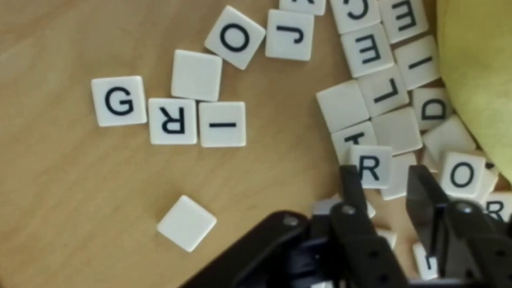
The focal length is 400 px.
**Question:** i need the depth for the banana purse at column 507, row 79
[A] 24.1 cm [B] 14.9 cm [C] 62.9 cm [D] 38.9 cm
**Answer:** [B] 14.9 cm

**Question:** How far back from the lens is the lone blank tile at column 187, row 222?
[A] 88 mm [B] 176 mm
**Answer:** [B] 176 mm

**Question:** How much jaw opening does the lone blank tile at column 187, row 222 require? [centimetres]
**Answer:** 1.9 cm.

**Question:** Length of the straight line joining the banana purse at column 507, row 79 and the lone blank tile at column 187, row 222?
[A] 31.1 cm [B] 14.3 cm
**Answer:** [B] 14.3 cm

